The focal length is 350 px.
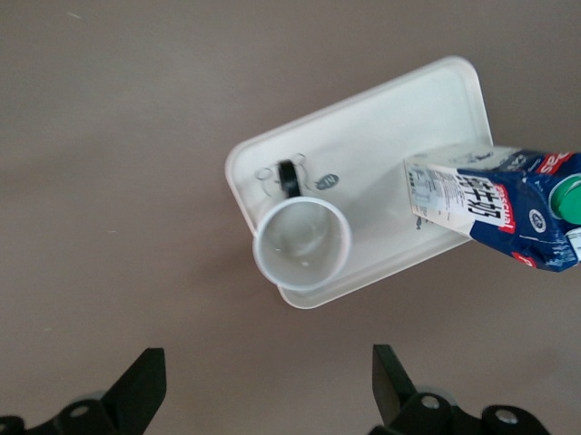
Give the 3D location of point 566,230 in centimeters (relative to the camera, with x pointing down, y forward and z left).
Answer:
(0.6, 24.5, -19.2)

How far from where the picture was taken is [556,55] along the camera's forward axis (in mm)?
413

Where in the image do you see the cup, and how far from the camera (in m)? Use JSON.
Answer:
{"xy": [303, 242], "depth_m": 0.429}

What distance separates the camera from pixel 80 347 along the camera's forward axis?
429 millimetres

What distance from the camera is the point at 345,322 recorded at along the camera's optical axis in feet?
1.532

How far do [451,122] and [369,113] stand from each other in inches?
4.05

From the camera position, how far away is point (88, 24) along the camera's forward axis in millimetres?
346

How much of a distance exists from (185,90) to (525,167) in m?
0.328

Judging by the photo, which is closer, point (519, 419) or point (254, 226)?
point (519, 419)

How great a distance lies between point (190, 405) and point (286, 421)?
0.137m

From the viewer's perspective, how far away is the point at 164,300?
1.404ft

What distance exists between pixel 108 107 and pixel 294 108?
197 millimetres

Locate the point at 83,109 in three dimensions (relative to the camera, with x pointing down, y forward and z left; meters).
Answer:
(-0.118, 0.364, 0.219)

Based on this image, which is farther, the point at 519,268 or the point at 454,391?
the point at 454,391

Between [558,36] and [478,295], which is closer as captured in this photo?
[558,36]

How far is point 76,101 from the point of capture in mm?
362

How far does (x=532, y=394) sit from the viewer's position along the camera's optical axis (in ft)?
1.772

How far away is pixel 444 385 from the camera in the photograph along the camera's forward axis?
514 mm
